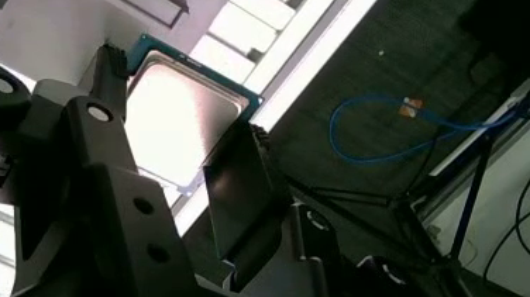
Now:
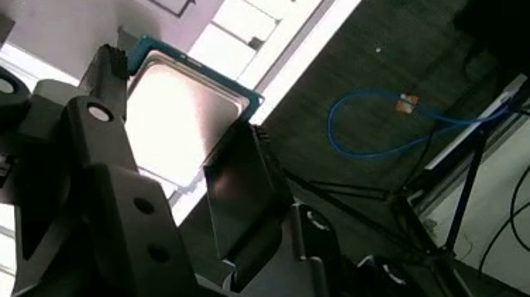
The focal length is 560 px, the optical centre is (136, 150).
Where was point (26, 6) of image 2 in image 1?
[2, 16]
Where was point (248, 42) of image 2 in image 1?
[247, 54]
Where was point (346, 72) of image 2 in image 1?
[348, 76]
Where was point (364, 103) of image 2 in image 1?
[366, 107]
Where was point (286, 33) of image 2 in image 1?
[288, 43]
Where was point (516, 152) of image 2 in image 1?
[522, 158]
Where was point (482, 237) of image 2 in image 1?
[487, 243]
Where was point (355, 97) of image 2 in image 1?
[358, 101]
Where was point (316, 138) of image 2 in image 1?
[317, 143]
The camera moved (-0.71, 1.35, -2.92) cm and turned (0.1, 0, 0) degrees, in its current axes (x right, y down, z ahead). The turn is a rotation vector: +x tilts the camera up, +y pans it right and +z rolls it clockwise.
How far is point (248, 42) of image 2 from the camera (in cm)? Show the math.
Match in image 1: (247, 54)
Lens distortion: small
Corrected for the turn = (247, 54) rotated by (-0.1, 0, 0) degrees = (247, 55)
Shift in y = 55 − 42 = 13 px
Pixels from centre = 55 − 150 = -95 px
Depth = (focal length × move down − pixels from centre × move ahead) / shift = (560 × 1.35 − (-95) × (-2.92)) / 13 = (756 − 277.4) / 13 = 478.6 / 13 = 36.8 cm
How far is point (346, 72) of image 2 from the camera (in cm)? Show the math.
Match in image 1: (348, 76)
Lens distortion: small
Corrected for the turn = (348, 76) rotated by (-0.1, 0, 0) degrees = (348, 77)
Shift in y = 77 − 72 = 5 px, too small to triangulate
Depth ≈ 130.5 cm
